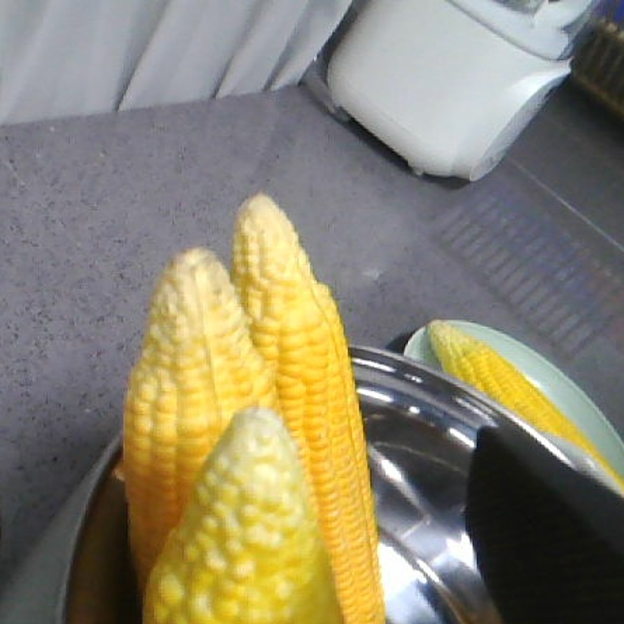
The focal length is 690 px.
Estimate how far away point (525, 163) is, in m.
0.942
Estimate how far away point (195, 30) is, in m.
0.614
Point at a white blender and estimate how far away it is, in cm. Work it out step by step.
Location: (443, 77)
Opposite edges: (330, 90), (550, 90)
Span in pixels = 550 − 330 = 220 px
True span ≈ 21.7 cm
Depth = focal length × true span ÷ span in pixels = 690 × 21.7 ÷ 220 = 68.1 cm
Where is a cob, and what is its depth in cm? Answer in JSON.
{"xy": [296, 323], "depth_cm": 20.2}
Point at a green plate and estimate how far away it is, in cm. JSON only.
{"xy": [571, 398], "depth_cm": 54.8}
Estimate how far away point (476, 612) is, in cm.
29.5
